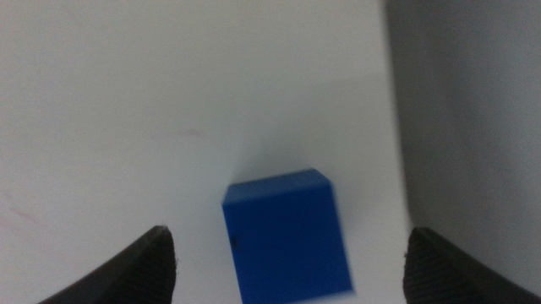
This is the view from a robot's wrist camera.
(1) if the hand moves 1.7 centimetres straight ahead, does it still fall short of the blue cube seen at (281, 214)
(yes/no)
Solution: yes
